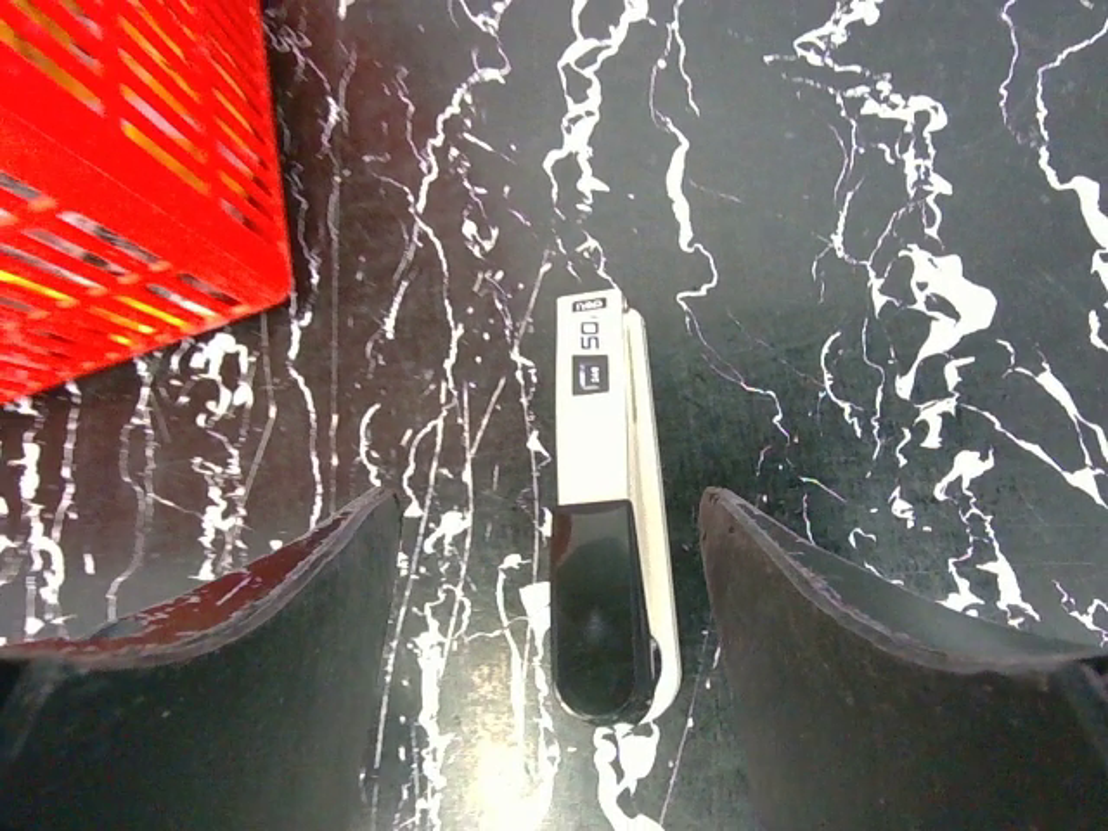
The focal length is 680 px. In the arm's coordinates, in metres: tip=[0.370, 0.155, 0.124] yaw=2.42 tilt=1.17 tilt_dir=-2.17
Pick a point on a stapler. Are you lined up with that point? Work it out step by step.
Stapler: at (601, 521)
Spot straight below the gripper: (611, 540)
Offset right in the image ≈ -0.003 m
Offset up in the image ≈ 0.005 m
Image right, in the arm's axes = (cos(yaw), sin(yaw)) = (cos(2.42), sin(2.42)) = (-0.751, 0.661)
Image up, in the arm's axes = (-sin(yaw), cos(yaw)) = (-0.661, -0.751)
Move = offset right × image right + offset up × image up = -0.003 × (-0.751, 0.661) + 0.005 × (-0.661, -0.751) = (-0.001, -0.006) m
New position = tip + move = (0.370, 0.155) + (-0.001, -0.006) = (0.369, 0.149) m
Length of the move = √((-0.001)² + (-0.006)²) = 0.006 m
Lined up (within 0.02 m)? 0.006 < 0.02, so yes
